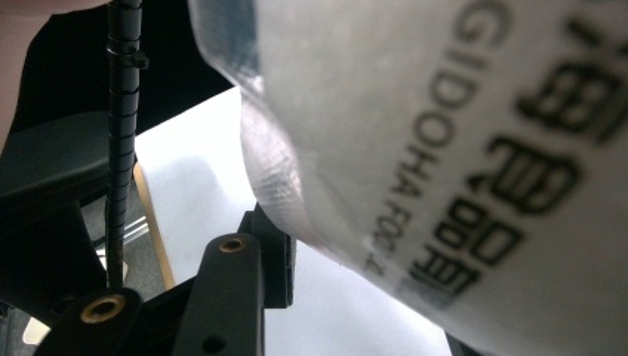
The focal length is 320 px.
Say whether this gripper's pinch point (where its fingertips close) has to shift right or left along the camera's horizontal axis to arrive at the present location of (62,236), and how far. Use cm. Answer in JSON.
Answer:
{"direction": "left", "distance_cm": 20.3}

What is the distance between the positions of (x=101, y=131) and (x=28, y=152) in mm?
44

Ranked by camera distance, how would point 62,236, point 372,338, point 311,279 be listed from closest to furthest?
point 372,338 < point 311,279 < point 62,236

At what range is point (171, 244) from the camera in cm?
26.6

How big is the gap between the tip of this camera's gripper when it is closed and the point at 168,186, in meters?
0.25

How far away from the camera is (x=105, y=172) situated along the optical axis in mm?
212

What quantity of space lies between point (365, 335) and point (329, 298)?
3.1 cm

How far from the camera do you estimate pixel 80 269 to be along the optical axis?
0.894 ft

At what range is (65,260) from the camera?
0.848 ft

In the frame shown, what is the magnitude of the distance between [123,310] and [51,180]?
184 millimetres

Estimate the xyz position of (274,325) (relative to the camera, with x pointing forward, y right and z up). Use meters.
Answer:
(0.204, -0.025, -0.094)

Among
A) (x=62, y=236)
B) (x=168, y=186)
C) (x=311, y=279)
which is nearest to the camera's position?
(x=311, y=279)

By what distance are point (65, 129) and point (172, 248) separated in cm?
11.8

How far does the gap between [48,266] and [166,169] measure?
0.405 feet

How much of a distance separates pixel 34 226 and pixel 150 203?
8.9 centimetres

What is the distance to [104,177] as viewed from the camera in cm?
21.3

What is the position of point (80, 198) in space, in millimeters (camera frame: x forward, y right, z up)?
(213, -155, -14)

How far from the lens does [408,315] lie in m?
0.19

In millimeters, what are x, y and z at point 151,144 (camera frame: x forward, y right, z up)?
(359, -181, 37)

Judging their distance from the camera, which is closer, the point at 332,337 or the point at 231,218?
the point at 332,337

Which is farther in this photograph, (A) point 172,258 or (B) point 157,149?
(B) point 157,149

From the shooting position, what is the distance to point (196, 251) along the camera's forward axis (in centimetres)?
25.5

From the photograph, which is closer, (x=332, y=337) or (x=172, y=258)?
(x=332, y=337)

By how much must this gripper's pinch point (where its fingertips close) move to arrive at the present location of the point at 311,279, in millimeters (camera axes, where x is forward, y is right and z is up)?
(105, -10, -62)

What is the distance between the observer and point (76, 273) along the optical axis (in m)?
0.27

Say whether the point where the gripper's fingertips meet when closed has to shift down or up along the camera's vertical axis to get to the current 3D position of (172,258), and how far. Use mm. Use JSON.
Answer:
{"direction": "down", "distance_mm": 58}

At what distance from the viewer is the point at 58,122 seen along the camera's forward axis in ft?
0.80
